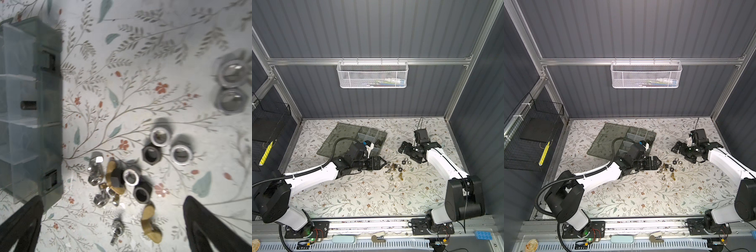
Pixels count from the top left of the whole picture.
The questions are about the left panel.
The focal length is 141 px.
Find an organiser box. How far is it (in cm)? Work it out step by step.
Pixel: (50, 122)
Opposite edges: (10, 24), (12, 195)
Span in pixels = √((12 - 10)² + (195 - 24)²) = 171 px
Real span ≈ 27.2 cm
Distance from the camera = focal length · real span / span in pixels = 141 · 27.2 / 171 = 22.4 cm
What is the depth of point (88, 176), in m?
0.250
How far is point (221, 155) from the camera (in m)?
0.155
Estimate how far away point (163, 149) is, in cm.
18.4
